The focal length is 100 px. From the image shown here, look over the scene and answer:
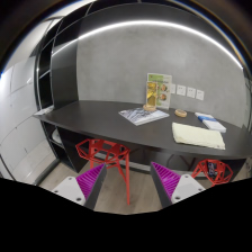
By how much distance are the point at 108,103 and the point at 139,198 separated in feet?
3.947

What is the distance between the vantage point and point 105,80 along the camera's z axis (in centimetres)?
96.5

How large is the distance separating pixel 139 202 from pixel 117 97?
1276 mm

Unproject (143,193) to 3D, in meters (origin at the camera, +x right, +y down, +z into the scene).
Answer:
(0.224, 0.886, 1.034)

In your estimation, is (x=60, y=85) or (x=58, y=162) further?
(x=58, y=162)

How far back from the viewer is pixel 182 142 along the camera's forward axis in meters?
0.393

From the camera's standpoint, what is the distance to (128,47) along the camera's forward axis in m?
0.733

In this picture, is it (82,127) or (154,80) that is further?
(154,80)

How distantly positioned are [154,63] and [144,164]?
1.241 meters

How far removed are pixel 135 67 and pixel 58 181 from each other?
1.812 m

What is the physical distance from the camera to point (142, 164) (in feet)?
4.262

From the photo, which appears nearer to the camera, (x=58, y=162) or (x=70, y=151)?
(x=70, y=151)

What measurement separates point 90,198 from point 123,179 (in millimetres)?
1371

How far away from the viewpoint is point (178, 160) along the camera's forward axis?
1194 mm

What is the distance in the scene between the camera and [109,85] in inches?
38.49

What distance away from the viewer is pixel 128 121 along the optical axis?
0.599 m

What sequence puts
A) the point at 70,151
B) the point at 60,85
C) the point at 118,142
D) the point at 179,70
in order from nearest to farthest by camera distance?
the point at 118,142
the point at 179,70
the point at 60,85
the point at 70,151

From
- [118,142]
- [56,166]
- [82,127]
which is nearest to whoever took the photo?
[118,142]

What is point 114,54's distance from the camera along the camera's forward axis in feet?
2.651

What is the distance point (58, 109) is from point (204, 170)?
1.494 meters

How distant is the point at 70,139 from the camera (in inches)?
43.89

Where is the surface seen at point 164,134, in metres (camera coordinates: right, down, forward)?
(0.198, 0.045, 0.477)

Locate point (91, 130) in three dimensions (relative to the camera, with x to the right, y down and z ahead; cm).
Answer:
(-18.8, 2.3, 51.5)
